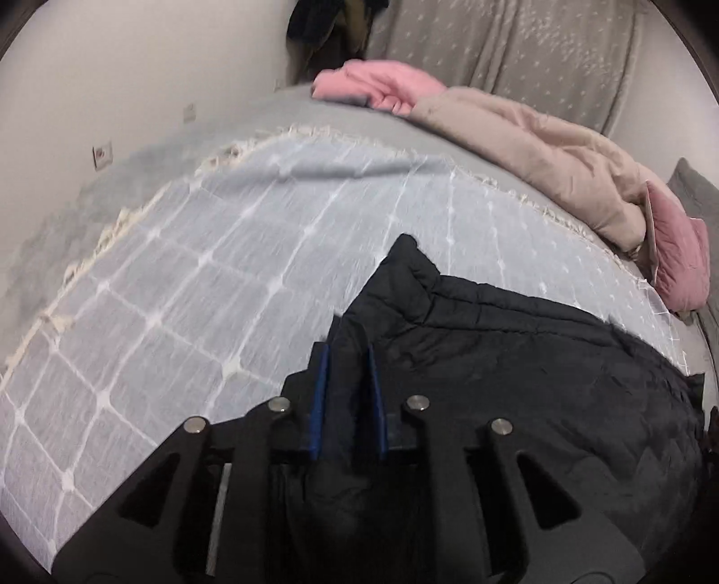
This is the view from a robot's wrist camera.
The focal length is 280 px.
Estimate the distance between the camera and the grey bedsheet seen at (359, 121). Measure in cm. Leave out the unit.
53.2

What's the camera depth reading for the black quilted jacket seen at (517, 382) (cm)? Leave out the unit.
15.8

ok so point (209, 96) and the beige duvet seen at (539, 161), which one is further away from the camera in this shot
point (209, 96)

